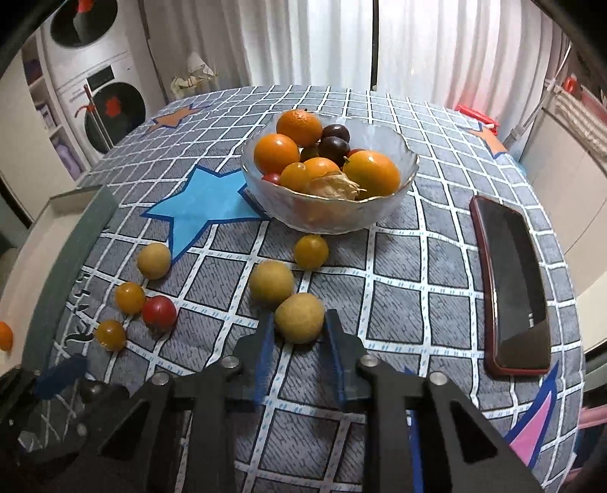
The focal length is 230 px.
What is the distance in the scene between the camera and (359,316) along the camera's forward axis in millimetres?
127

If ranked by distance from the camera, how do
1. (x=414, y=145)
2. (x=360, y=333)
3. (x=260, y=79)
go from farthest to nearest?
(x=260, y=79), (x=414, y=145), (x=360, y=333)

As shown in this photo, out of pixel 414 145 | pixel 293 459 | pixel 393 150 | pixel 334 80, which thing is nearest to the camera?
pixel 293 459

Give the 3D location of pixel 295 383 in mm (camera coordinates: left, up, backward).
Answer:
(1, -65, -109)

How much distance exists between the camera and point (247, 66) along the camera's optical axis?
106.9 cm

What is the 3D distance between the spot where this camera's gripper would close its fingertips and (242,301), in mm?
37

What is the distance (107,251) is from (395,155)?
271 millimetres

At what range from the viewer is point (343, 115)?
28.6 cm

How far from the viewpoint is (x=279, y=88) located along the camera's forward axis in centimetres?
38.4

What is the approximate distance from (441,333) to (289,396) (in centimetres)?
9.5

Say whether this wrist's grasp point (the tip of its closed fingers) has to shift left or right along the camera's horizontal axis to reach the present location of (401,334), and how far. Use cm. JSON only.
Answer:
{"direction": "right", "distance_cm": 5.8}

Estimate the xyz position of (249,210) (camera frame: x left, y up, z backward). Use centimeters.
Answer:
(3.8, 3.9, -18.1)

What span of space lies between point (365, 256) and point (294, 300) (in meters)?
0.06

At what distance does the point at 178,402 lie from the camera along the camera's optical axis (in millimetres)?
62

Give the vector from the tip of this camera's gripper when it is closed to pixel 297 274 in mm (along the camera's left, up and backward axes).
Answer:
(1, 27, -17)

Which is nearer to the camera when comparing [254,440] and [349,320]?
[254,440]

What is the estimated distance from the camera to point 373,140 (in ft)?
0.56

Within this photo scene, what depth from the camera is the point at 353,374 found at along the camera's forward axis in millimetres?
74

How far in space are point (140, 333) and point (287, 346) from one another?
0.333 feet

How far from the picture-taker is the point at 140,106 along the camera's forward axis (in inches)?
40.26

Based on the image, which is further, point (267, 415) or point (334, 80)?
point (334, 80)

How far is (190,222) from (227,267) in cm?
6.2

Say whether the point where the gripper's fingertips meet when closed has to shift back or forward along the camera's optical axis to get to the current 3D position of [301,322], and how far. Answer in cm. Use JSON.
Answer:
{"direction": "back", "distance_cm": 2.1}

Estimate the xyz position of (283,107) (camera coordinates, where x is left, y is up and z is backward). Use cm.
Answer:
(2.2, 24.2, -31.5)

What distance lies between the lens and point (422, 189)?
18.7cm

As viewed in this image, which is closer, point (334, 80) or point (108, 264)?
point (108, 264)

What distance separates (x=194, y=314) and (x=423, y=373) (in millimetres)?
140
